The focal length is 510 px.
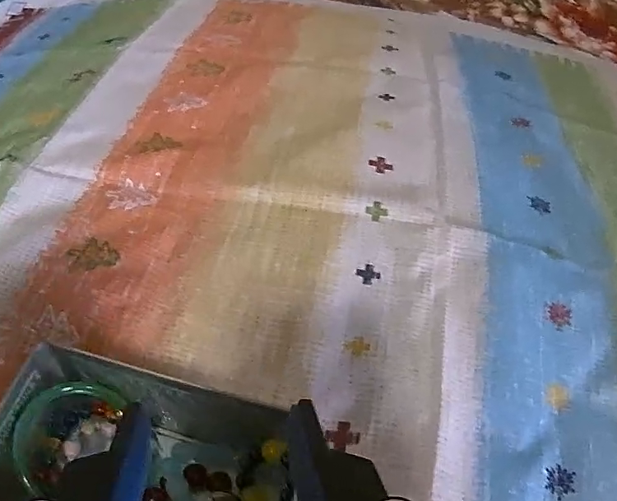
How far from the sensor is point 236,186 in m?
0.391

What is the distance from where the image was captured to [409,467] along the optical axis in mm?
247

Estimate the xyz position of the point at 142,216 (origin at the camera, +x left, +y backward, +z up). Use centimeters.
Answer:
(12.4, -36.6, 2.7)

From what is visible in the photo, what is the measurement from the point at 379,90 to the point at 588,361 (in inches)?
12.87

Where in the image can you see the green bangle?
(32,417)

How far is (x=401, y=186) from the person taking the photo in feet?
1.300

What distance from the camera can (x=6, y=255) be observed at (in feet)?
1.080

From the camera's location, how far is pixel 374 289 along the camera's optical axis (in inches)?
13.02

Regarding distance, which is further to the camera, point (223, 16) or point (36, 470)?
point (223, 16)

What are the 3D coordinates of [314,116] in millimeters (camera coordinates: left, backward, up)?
(-8, -459, 124)

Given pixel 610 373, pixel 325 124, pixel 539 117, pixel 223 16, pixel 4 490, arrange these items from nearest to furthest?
pixel 4 490
pixel 610 373
pixel 325 124
pixel 539 117
pixel 223 16

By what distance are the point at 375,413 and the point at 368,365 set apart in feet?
0.102

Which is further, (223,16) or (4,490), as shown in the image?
(223,16)

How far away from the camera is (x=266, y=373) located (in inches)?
11.32

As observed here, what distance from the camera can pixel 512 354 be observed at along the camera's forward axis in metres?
0.303

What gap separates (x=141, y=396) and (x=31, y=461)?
0.069 metres

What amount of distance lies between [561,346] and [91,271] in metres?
0.327

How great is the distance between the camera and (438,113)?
1.566ft
